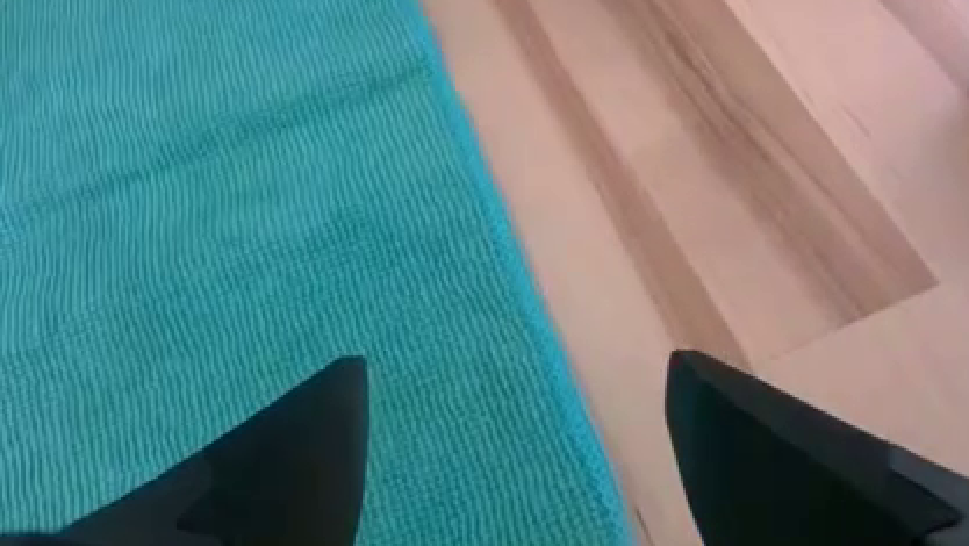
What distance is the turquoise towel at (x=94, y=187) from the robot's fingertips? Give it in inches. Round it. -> Something like 6 in.
